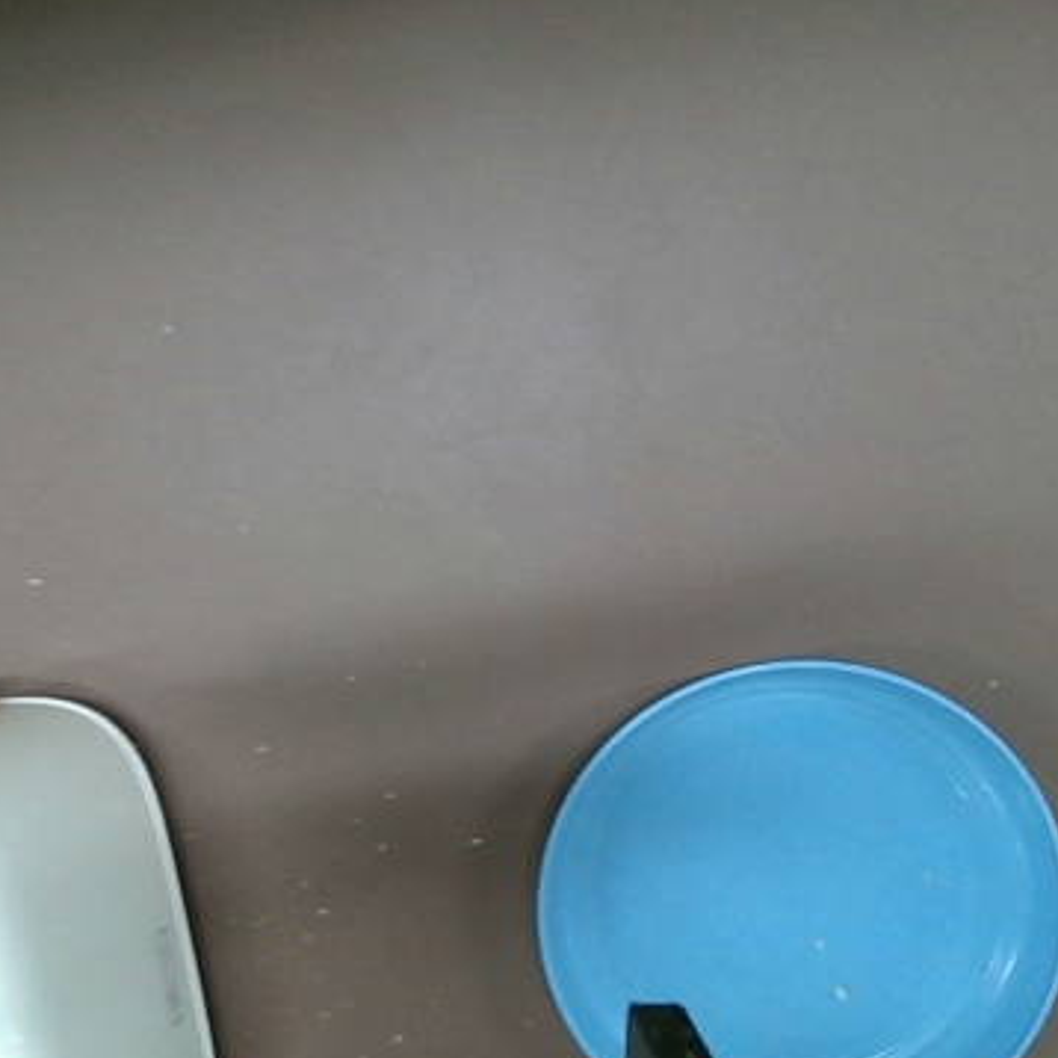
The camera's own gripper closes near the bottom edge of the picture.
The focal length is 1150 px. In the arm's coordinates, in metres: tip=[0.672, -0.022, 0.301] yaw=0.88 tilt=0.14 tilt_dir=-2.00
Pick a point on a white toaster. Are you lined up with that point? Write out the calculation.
White toaster: at (4, 908)
Where the gripper would land: (444, 653)
Gap right in the picture ≈ -0.124 m
Gap up in the picture ≈ -0.054 m
Picture right, in the arm's axes = (cos(yaw), sin(yaw)) = (cos(0.88), sin(0.88)) = (0.637, 0.771)
Picture up, in the arm's axes = (-sin(yaw), cos(yaw)) = (-0.771, 0.637)
Move = gap right · picture right + gap up · picture up = -0.124 · (0.637, 0.771) + (-0.054) · (-0.771, 0.637) = (-0.037, -0.130) m
Target = tip + move = (0.672, -0.022) + (-0.037, -0.130) = (0.635, -0.152) m
Distance to move = √((-0.037)² + (-0.130)²) = 0.135 m
Lined up (within 0.02 m)? 0.135 ≥ 0.02, so no
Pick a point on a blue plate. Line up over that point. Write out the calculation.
Blue plate: at (808, 896)
Where the gripper would land: (444, 653)
Gap right in the picture ≈ 0.145 m
Gap up in the picture ≈ -0.097 m
Picture right, in the arm's axes = (cos(yaw), sin(yaw)) = (cos(0.88), sin(0.88)) = (0.637, 0.771)
Picture up, in the arm's axes = (-sin(yaw), cos(yaw)) = (-0.771, 0.637)
Move = gap right · picture right + gap up · picture up = 0.145 · (0.637, 0.771) + (-0.097) · (-0.771, 0.637) = (0.167, 0.050) m
Target = tip + move = (0.672, -0.022) + (0.167, 0.050) = (0.839, 0.028) m
Distance to move = √(0.167² + 0.050²) = 0.174 m
Lined up to begin with (within 0.02 m)? 0.174 ≥ 0.02, so no
